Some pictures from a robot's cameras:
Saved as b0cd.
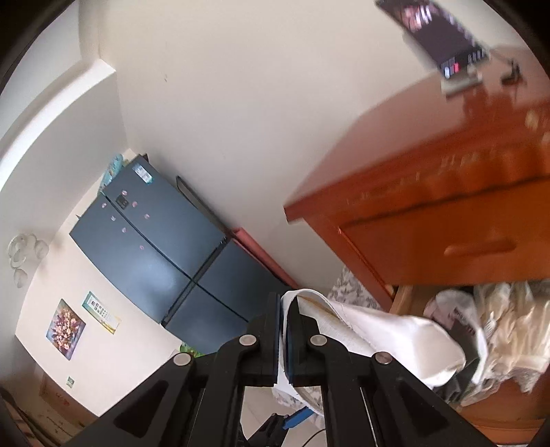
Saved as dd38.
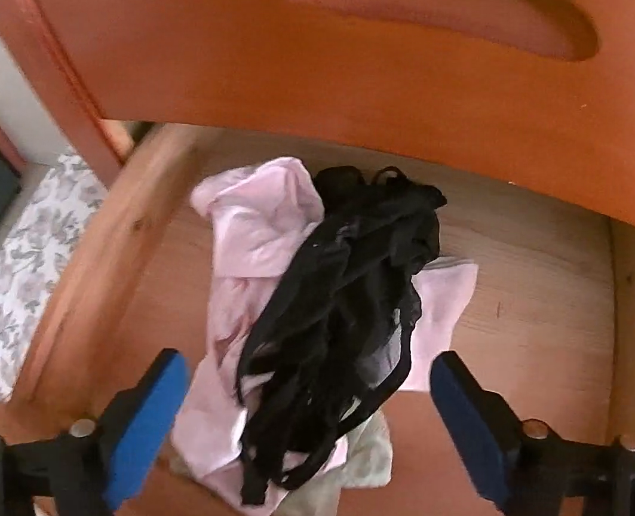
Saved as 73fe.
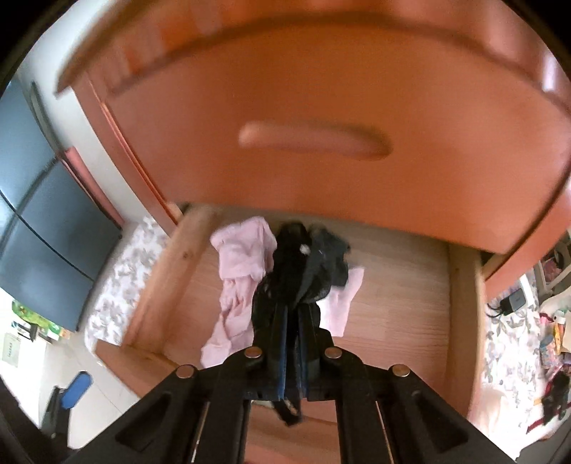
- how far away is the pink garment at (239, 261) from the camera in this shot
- approximately 21.0 cm
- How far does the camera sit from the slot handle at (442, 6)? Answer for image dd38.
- approximately 8.4 cm
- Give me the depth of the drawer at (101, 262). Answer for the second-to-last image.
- approximately 19.7 cm
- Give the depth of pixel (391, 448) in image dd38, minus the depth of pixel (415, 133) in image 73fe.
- 9.0 cm
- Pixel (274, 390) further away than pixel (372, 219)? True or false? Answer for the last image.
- false
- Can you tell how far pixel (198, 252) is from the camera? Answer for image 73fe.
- approximately 29.2 cm
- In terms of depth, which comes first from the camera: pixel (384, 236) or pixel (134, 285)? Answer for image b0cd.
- pixel (384, 236)
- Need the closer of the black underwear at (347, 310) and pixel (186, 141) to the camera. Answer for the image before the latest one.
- the black underwear at (347, 310)
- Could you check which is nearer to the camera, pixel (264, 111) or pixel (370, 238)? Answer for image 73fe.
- pixel (264, 111)
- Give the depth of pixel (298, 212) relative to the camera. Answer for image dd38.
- approximately 19.4 cm
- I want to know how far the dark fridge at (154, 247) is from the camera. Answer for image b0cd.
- approximately 124.2 cm
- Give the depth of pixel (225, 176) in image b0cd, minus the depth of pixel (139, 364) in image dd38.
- 86.6 cm
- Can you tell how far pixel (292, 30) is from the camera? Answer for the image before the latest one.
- approximately 10.7 cm
